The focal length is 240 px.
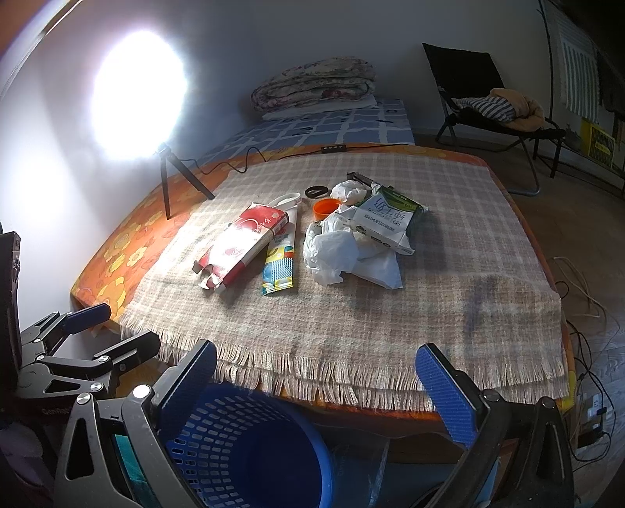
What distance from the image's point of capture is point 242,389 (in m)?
0.214

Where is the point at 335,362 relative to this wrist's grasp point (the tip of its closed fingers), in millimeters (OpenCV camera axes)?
(19, 49, 86)

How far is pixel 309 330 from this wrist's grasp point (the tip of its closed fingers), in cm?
11.7

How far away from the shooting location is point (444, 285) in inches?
9.44

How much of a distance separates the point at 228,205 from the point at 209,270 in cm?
20.8

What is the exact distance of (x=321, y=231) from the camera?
0.938ft

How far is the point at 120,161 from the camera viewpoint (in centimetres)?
61.1

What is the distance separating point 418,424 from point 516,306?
0.560 feet

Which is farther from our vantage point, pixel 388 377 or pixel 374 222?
pixel 374 222

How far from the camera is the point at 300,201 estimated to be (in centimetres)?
39.2

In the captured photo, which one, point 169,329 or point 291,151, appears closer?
point 169,329

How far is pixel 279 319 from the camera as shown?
258mm

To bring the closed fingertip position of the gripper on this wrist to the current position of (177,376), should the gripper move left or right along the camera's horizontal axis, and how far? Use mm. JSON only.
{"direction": "left", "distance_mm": 54}

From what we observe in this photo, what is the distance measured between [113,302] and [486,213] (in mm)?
706

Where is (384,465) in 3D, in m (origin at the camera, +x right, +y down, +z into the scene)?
(0.131, 0.362, 0.329)

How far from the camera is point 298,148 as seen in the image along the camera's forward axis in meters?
0.640

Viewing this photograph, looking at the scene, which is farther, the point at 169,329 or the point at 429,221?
the point at 429,221

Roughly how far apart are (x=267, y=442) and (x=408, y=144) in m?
0.815

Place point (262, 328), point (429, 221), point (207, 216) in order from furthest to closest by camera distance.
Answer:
1. point (207, 216)
2. point (429, 221)
3. point (262, 328)

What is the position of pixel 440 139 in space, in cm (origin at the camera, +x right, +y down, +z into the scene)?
(85.6, -89.4, 128.7)

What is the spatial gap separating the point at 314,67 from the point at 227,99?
1.817 feet

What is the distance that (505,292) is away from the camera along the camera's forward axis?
21.4 centimetres

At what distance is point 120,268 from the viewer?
1.424ft

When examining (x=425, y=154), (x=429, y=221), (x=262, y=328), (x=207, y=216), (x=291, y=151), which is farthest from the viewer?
(x=291, y=151)

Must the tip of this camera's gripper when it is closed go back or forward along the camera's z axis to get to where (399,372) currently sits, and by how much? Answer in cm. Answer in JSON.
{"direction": "forward", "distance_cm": 6.7}

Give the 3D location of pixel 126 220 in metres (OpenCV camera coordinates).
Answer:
(-0.666, -0.181, 0.650)

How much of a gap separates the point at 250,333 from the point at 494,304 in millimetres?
275
